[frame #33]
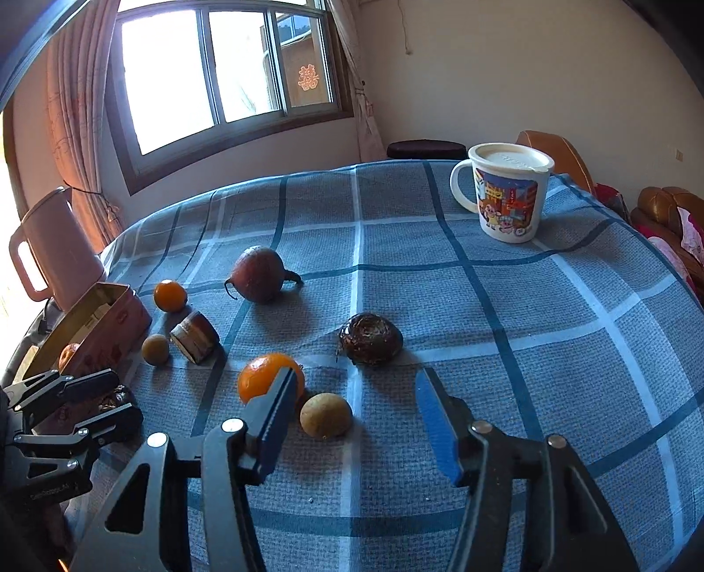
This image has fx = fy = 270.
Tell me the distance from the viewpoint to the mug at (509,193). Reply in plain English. The mug at (509,193) is at a depth of 22.5 centimeters.
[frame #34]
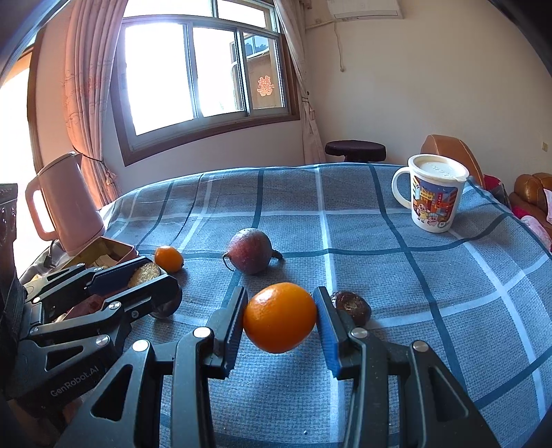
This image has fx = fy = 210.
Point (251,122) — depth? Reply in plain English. The distance between the lens and point (251,122) is 162.1 centimeters.
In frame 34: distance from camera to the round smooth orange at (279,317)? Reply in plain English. From where the picture was taken, the round smooth orange at (279,317) is about 9.6 centimeters away.
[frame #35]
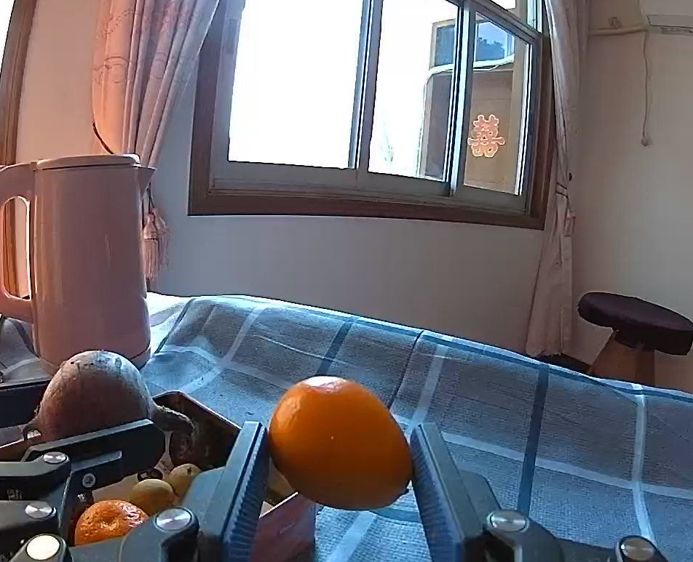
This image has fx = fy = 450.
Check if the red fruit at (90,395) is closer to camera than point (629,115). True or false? True.
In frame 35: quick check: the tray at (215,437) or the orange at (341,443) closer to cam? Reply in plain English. Of the orange at (341,443) and the tray at (215,437), the one nearer the lens is the orange.
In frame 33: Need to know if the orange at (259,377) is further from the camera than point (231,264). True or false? False.
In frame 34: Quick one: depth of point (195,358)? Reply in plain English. Looking through the camera, point (195,358) is about 6.2 centimeters away.
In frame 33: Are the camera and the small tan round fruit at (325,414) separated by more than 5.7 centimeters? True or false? True.
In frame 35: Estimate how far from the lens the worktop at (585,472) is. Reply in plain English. The worktop at (585,472) appears at a camera distance of 31.7 centimeters.
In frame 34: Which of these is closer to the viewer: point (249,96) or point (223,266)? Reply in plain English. Between point (249,96) and point (223,266), the one that comes first in depth is point (223,266).
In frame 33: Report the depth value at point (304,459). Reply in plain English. Point (304,459) appears at a camera distance of 12.9 centimeters.
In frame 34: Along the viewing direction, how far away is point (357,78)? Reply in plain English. The image puts point (357,78) at a depth of 171.5 centimeters.
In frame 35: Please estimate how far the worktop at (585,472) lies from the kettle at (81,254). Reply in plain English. The Euclidean distance from the worktop at (585,472) to the kettle at (81,254) measures 51.7 centimeters.
